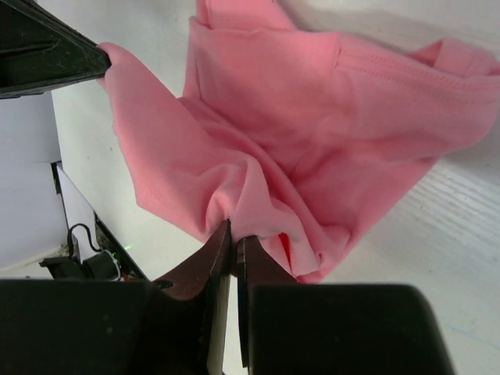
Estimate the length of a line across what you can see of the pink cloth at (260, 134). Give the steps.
Physical size ~ 19.4 cm
Edge pixels: (111, 101), (427, 171)
Apparent size = sqrt((427 - 111)**2 + (171 - 101)**2) = 324 px
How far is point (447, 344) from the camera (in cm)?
20.8
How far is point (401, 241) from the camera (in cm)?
20.7
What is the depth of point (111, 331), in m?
0.031
